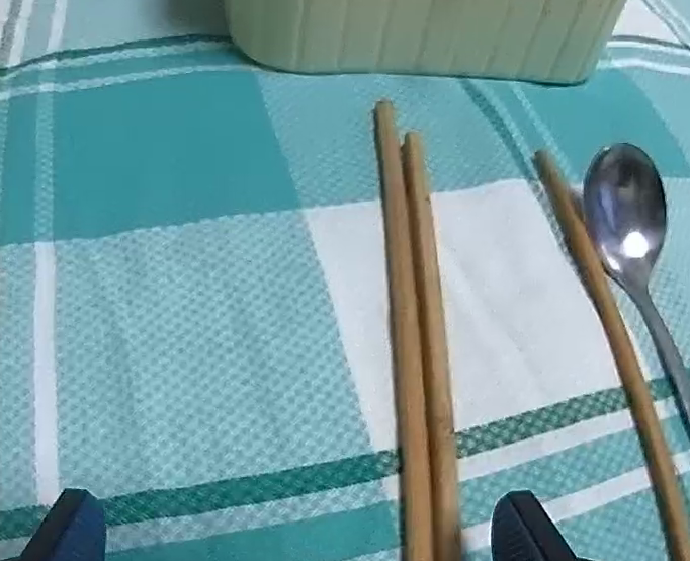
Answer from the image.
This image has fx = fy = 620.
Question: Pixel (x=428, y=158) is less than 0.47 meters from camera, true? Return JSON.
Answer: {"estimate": true}

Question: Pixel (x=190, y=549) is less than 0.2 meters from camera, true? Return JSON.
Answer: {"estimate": true}

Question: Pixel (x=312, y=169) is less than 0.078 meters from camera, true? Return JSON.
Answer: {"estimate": false}

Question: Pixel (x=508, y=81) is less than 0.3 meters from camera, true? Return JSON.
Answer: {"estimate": true}

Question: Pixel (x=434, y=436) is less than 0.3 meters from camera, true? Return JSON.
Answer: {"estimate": true}

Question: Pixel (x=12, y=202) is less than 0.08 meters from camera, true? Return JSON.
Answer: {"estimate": false}

